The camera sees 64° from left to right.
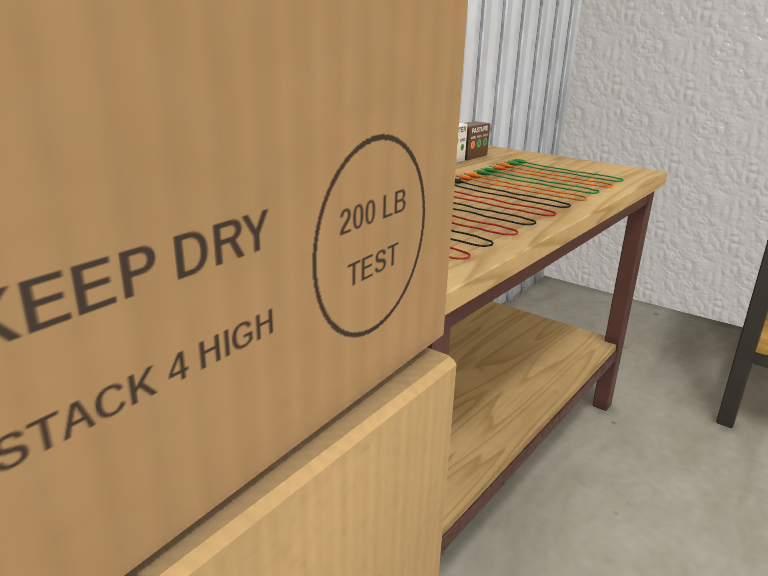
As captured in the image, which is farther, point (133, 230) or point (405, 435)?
point (405, 435)

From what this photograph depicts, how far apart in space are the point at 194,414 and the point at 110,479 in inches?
1.21

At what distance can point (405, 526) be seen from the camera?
0.324m

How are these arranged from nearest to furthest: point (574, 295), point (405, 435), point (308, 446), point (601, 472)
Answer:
point (308, 446) < point (405, 435) < point (601, 472) < point (574, 295)

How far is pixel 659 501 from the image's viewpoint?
5.465 ft

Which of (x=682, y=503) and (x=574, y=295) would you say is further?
(x=574, y=295)

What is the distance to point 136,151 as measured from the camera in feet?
0.509

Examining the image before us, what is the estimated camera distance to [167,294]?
0.571 ft

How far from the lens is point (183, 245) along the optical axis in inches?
6.87

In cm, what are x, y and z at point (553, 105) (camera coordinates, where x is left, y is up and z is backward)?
(-75.4, 81.2, -273.4)

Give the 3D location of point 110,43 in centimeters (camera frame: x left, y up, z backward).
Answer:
(6.4, 5.7, -14.3)

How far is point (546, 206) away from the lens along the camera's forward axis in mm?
1386

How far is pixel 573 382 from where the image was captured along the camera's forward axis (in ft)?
5.719

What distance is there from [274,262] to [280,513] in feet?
0.311

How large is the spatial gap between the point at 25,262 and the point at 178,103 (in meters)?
0.056

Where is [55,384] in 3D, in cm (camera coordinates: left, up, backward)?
(8.1, -2.4, -15.2)

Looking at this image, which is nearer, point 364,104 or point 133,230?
point 133,230

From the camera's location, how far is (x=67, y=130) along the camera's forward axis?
0.457ft

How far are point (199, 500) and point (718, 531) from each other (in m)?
1.733

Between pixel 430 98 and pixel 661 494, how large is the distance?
1.733 meters

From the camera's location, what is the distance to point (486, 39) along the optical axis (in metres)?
2.117

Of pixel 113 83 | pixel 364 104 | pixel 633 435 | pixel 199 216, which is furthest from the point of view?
pixel 633 435

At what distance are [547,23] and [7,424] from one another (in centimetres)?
269.2
